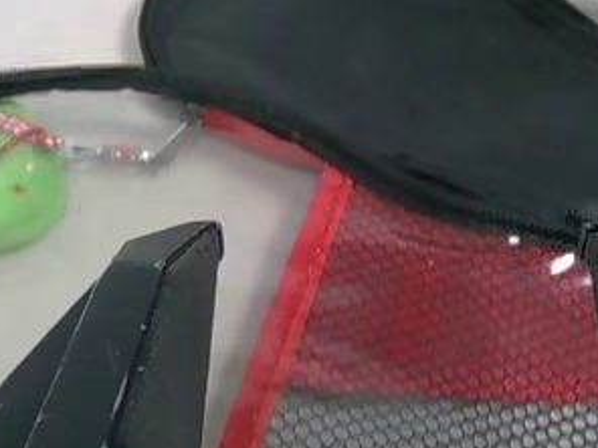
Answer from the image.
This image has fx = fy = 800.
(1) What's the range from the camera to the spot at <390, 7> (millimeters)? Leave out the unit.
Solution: 353
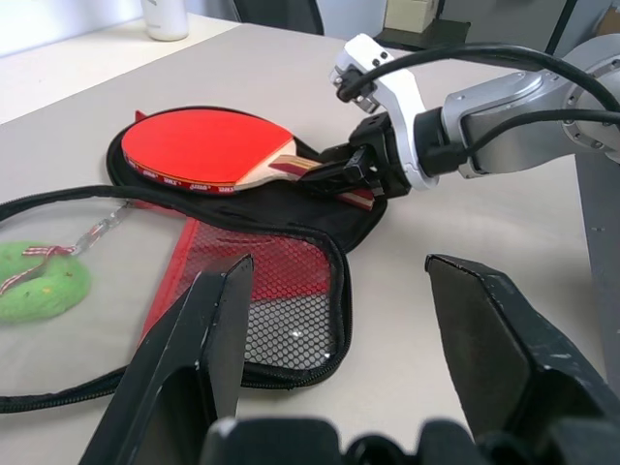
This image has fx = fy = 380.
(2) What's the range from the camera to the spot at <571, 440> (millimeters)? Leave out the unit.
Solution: 55
